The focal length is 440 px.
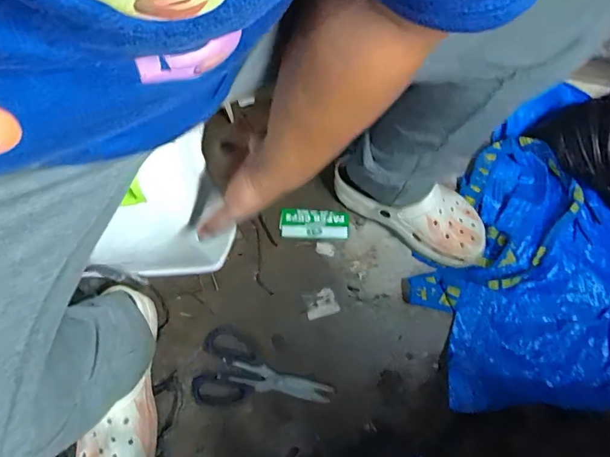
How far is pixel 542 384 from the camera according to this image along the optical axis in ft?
1.962

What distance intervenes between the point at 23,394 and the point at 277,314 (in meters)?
0.389

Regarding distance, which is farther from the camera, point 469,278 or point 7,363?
point 469,278

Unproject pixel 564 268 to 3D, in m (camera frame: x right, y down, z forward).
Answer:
(0.376, 0.057, 0.638)

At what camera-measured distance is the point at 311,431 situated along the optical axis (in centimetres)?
57.8

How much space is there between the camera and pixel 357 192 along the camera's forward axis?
2.064ft

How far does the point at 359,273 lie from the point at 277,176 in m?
0.316

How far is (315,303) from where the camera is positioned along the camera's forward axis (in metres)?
0.632

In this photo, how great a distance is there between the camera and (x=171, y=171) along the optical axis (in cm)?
47.3

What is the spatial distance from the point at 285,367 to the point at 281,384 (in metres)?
0.022

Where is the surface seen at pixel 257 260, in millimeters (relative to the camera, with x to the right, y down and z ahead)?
(-69, 47, 646)

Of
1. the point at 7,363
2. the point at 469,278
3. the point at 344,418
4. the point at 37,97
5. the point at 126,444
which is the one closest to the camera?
the point at 37,97

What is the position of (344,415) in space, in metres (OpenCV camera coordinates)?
(0.051, 0.245, 0.582)

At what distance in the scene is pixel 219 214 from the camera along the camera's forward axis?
1.456ft

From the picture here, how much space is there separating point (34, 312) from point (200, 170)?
0.255m

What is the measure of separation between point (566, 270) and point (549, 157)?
0.573 feet

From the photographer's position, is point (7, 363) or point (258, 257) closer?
point (7, 363)

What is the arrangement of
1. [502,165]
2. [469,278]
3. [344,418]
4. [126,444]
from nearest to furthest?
[126,444], [344,418], [469,278], [502,165]

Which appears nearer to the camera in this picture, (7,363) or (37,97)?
(37,97)

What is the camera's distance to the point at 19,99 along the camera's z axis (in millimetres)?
170

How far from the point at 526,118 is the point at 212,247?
54.4cm

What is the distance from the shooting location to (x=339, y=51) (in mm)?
249

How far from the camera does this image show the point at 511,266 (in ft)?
2.113
